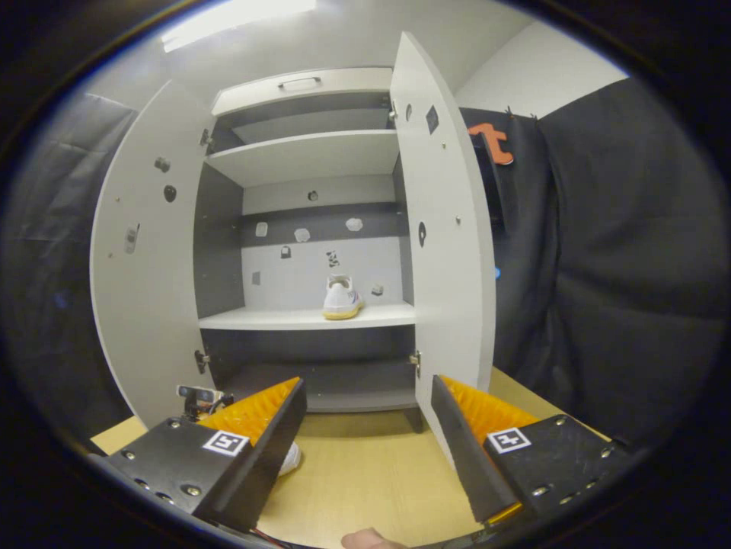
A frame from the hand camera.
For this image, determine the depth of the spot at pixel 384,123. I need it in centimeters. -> 63 cm.
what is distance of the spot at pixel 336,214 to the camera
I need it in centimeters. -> Depth: 72 cm.
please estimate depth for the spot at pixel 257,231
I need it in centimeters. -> Maybe 72 cm.
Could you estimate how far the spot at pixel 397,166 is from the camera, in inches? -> The spot at pixel 397,166 sits about 23 in away.
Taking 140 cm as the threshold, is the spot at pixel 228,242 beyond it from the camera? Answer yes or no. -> No.
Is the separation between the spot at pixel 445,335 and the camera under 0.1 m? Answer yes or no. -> No.
